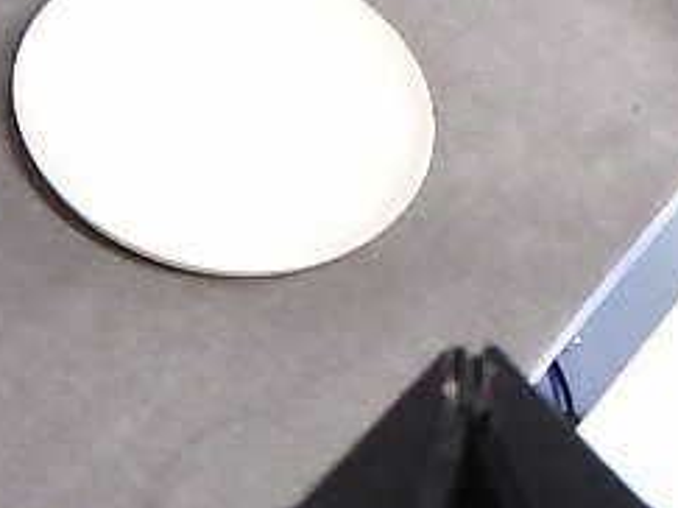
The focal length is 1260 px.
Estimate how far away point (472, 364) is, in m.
0.12
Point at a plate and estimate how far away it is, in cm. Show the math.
Location: (216, 101)
Endpoints: (15, 111), (431, 111)
Apparent size = 431 - 15 = 416 px
Physical size: about 20.1 cm
Distance from the camera = focal length * physical size / apparent size = 1260 * 20.1 / 416 = 60.9 cm
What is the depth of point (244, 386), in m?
0.55
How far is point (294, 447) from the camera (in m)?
0.54
